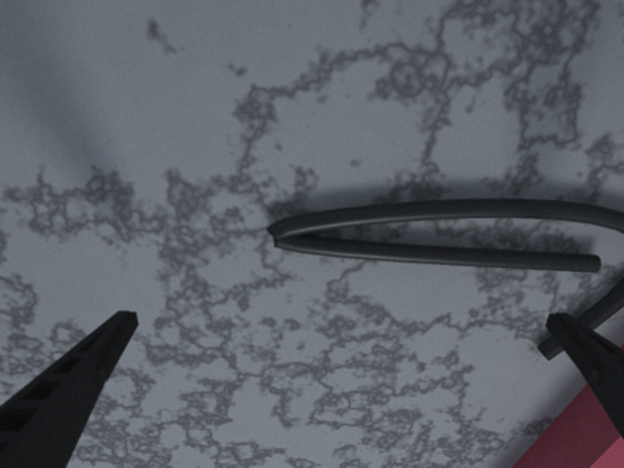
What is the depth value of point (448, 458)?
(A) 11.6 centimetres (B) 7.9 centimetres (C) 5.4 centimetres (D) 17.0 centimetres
(D)
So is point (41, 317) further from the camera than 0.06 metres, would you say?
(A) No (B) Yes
(B)
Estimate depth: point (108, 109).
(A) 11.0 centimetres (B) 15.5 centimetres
(A)
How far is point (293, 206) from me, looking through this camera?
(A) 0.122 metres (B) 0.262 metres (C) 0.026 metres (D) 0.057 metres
(A)
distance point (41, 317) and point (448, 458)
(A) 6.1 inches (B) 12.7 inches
(A)
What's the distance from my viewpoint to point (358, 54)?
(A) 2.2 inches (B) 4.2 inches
(B)
